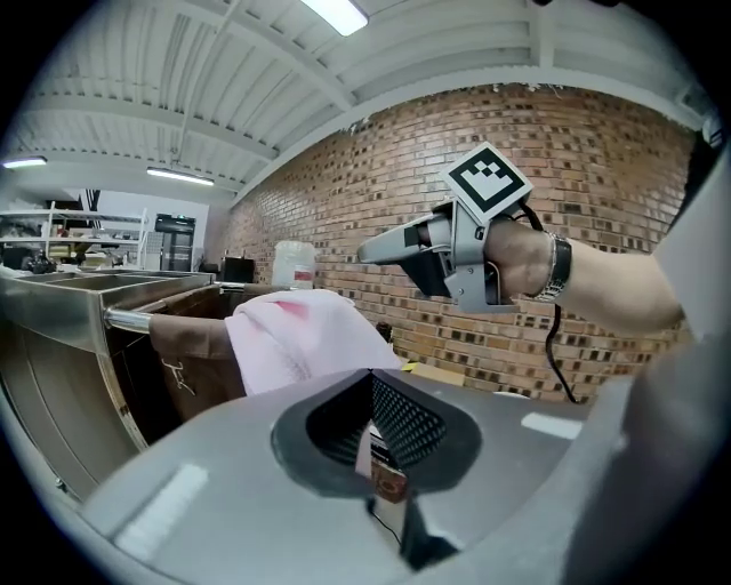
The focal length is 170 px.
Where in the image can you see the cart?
(183, 344)

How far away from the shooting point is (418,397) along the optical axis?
0.235 feet

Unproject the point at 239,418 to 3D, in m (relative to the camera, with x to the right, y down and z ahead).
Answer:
(-0.050, 0.051, 0.049)

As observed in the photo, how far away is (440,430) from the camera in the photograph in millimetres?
52

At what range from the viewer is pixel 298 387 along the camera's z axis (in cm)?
8.1

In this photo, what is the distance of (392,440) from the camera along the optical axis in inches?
3.22

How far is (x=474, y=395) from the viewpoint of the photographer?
67mm

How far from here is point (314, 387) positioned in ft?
0.266

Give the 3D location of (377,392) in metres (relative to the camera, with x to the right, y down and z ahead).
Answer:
(0.007, 0.064, 0.097)

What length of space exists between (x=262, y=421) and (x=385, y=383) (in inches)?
2.55

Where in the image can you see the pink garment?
[290, 337]

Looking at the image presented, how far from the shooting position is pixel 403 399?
0.075 m

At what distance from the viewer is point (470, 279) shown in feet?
0.468
